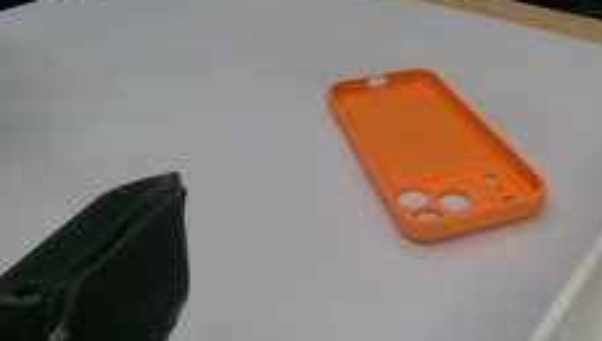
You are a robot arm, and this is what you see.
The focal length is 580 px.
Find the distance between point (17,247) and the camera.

Point (17,247) sits about 0.287 m away.

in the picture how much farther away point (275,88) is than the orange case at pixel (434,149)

By about 0.079 m.

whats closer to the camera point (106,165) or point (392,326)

Point (392,326), I think.

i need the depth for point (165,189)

About 0.088 m.

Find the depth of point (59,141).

Roughly 0.362 m from the viewpoint.

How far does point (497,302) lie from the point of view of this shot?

Roughly 0.226 m.

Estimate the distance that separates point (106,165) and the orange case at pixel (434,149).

It's about 0.184 m.

